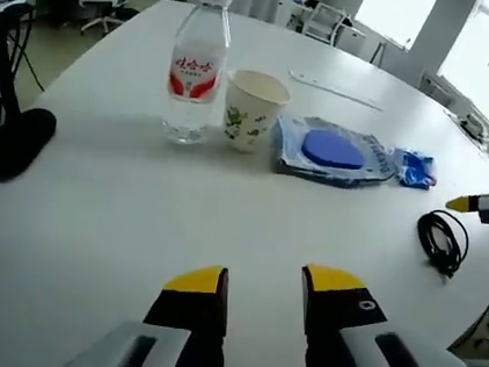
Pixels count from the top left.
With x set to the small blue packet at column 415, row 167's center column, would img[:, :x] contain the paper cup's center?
yes
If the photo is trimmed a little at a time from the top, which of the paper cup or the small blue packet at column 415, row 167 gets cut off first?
the paper cup
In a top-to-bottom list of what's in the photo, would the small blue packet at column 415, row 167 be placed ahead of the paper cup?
no
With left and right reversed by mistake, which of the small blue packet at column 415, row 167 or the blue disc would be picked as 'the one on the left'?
the small blue packet
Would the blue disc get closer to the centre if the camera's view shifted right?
yes
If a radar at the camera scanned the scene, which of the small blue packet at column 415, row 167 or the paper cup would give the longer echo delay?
the small blue packet
